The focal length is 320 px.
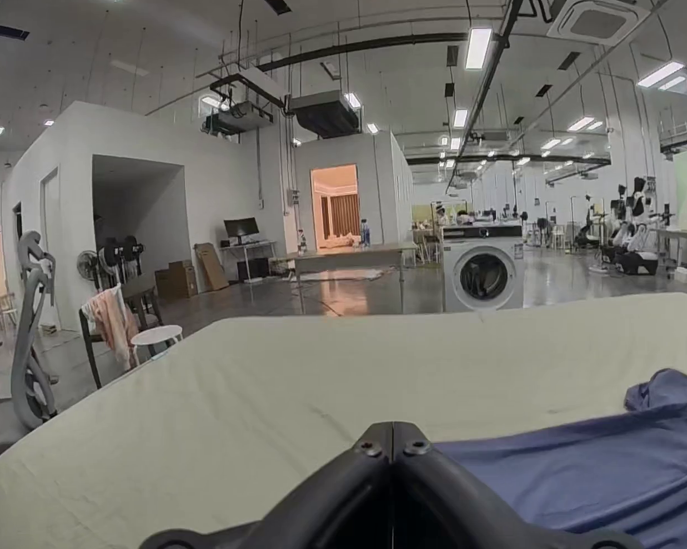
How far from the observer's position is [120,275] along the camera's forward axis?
141.77 inches

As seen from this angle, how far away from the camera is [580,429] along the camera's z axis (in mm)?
320

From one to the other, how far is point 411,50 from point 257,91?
13.234ft

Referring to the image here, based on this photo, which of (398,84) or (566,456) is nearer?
(566,456)

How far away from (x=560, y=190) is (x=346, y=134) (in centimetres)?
564.1

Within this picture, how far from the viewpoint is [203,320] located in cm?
364.0

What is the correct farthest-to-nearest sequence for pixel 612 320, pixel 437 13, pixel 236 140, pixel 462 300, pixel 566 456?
pixel 236 140 → pixel 437 13 → pixel 462 300 → pixel 612 320 → pixel 566 456

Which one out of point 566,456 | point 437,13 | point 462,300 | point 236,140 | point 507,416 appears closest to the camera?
point 566,456

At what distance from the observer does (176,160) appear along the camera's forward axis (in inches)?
193.40

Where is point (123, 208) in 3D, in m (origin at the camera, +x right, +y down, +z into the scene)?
(-4.671, -1.400, 5.575)

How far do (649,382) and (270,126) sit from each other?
758.0 cm

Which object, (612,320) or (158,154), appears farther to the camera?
(158,154)

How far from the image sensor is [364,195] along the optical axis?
710.3 cm

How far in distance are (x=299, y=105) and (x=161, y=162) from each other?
2.764 m

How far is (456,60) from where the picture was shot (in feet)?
21.685

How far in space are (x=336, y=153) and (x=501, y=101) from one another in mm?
4939

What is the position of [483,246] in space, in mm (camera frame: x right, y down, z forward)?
(966, -205, 2035)

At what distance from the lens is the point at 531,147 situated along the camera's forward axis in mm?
7062

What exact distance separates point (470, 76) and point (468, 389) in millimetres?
9315

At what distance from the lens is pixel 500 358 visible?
0.622 metres

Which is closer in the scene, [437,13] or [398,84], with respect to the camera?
[437,13]

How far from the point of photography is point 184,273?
5.146m

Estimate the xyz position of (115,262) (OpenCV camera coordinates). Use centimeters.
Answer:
(-270.8, -16.9, 313.3)
